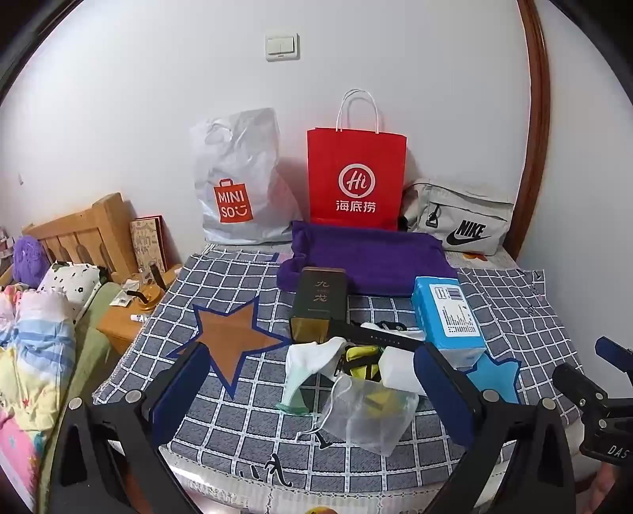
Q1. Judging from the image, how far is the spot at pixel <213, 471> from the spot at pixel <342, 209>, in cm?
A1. About 58.0cm apart.

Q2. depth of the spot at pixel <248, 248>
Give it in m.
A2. Estimated at 0.586m.

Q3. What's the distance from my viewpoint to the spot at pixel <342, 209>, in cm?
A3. I'd say 58.1cm.

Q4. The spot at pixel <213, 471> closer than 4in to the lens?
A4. No.

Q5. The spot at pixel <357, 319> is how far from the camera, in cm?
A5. The camera is 40.5cm from the spot at pixel <357, 319>.

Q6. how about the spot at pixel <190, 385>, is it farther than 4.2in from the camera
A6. No.

